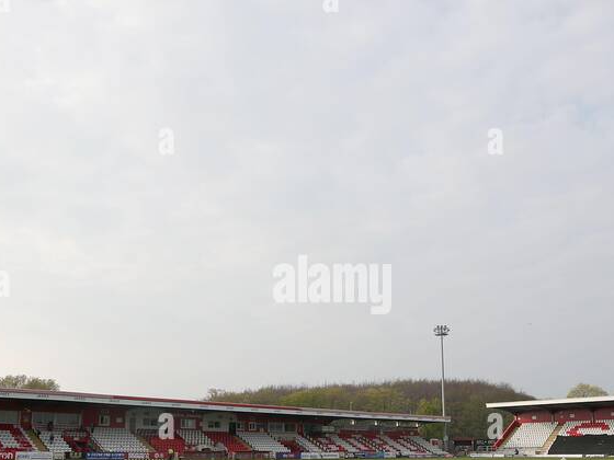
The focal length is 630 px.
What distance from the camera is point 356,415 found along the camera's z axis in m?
66.7

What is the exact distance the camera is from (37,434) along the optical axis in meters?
49.4

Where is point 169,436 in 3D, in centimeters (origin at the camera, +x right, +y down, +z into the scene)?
(-1279, 1951, 5652)

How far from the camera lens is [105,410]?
5482cm

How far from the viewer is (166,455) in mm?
52056

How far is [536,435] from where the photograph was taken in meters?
69.4

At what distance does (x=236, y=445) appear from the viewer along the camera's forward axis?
58.0m

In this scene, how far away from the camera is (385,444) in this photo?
69.7 metres

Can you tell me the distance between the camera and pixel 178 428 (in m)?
57.7

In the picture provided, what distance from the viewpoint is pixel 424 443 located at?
75.1 m
